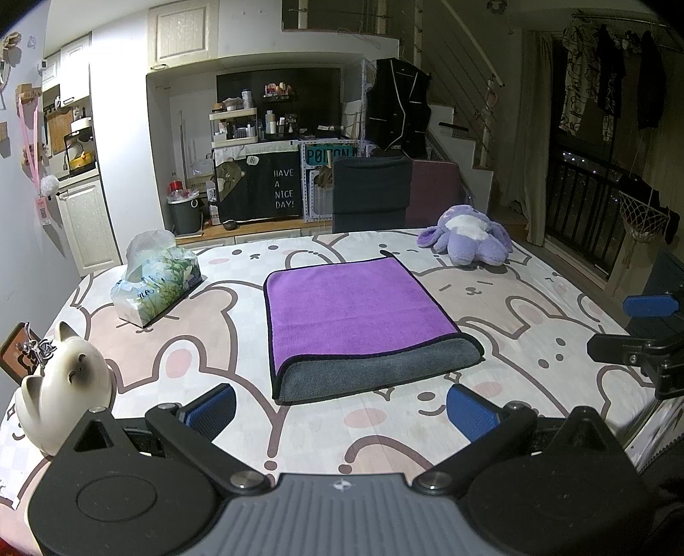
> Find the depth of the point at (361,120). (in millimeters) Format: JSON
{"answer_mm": 1904}
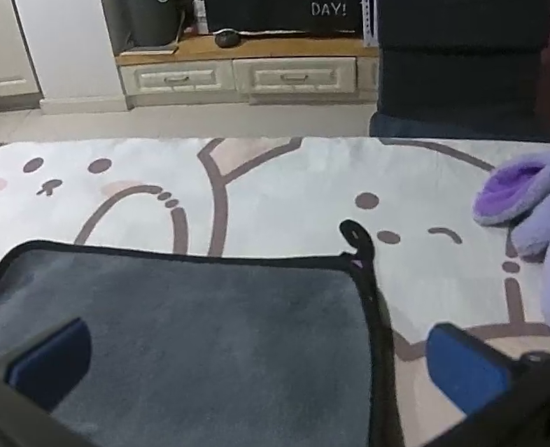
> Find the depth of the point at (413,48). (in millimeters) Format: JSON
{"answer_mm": 1017}
